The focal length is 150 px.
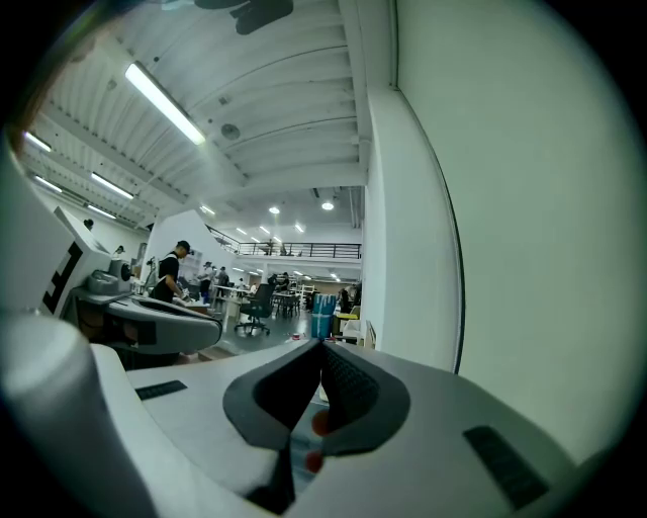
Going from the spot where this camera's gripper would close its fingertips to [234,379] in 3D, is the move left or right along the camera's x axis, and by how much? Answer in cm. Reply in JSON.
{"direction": "left", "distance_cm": 2.9}

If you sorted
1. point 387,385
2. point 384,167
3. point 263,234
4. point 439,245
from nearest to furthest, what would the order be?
point 387,385 < point 439,245 < point 384,167 < point 263,234

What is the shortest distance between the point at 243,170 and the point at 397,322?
276.4 centimetres

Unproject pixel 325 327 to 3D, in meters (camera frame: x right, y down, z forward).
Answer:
(0.033, 1.331, 2.879)

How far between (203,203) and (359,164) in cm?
296.4

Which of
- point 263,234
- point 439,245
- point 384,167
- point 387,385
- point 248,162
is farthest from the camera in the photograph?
point 263,234

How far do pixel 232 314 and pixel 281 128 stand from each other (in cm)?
384.8

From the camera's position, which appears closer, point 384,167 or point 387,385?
point 387,385

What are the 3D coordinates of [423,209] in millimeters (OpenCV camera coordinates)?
(332, -169, 439)

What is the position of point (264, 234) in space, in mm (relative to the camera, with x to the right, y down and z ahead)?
(-1843, -822, 4530)

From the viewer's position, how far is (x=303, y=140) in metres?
1.571

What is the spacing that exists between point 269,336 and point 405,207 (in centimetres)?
295.9

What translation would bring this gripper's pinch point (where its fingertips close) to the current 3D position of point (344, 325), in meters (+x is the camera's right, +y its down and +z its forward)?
(0.379, 1.102, 2.467)

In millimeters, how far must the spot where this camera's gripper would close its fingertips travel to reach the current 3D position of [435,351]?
444

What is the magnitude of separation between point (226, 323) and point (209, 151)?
3.133 m

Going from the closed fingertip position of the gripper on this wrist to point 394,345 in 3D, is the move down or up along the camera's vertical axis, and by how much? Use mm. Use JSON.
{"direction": "down", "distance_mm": 182}

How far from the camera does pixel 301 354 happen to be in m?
0.081

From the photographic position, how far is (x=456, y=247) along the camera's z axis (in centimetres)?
37.6

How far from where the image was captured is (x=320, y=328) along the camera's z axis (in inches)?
112.83

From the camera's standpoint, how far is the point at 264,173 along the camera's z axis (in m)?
2.147

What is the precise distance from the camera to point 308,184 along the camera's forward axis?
2.002 meters

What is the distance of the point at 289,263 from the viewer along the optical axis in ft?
14.719

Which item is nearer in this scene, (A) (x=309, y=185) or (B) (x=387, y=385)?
(B) (x=387, y=385)

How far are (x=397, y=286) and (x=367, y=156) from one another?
182.3 centimetres

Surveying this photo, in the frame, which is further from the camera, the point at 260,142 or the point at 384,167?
the point at 260,142

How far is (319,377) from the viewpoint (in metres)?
0.096

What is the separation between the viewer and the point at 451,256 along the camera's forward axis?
1.259ft
